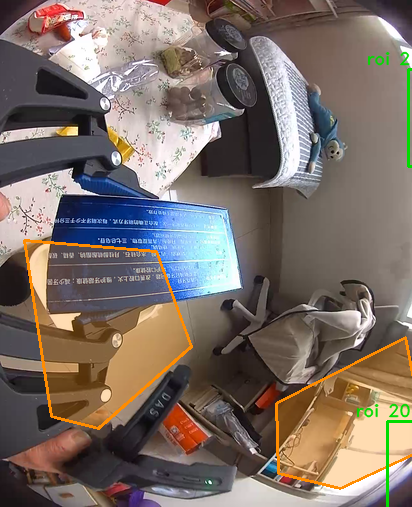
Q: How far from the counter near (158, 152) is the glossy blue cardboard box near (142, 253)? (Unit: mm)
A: 316mm
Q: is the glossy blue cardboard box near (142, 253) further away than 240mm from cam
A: No
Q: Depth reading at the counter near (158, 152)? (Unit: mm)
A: 343mm
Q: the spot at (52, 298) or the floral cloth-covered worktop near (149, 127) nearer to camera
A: The spot at (52, 298)
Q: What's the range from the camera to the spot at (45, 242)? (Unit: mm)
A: 232mm
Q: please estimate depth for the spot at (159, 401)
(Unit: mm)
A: 113mm
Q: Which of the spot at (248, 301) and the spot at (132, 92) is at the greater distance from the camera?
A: The spot at (248, 301)
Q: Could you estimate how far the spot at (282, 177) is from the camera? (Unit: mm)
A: 519mm
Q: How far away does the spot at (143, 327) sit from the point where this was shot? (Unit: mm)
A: 718mm
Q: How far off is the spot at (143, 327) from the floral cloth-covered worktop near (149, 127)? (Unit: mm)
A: 696mm
